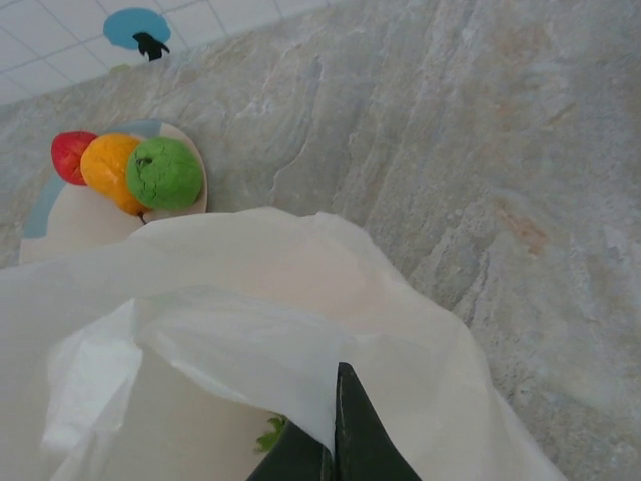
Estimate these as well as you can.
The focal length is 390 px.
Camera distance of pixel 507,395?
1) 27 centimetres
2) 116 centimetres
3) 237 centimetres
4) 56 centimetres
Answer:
1
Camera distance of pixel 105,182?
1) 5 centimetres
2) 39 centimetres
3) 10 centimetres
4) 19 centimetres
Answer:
2
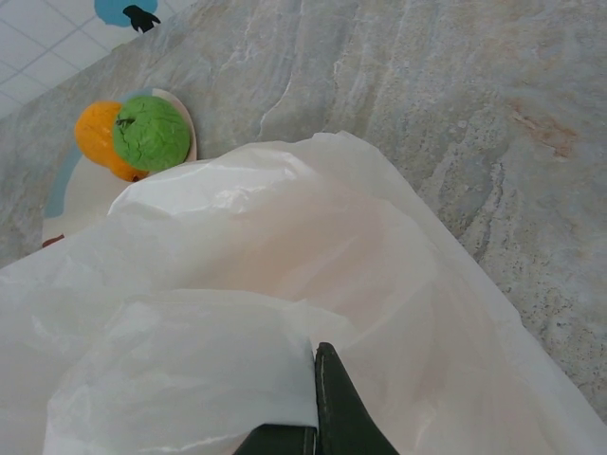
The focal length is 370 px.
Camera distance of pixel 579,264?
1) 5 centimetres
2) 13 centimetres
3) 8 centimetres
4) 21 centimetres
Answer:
4
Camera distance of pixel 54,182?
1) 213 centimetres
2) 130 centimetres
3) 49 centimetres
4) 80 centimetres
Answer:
3
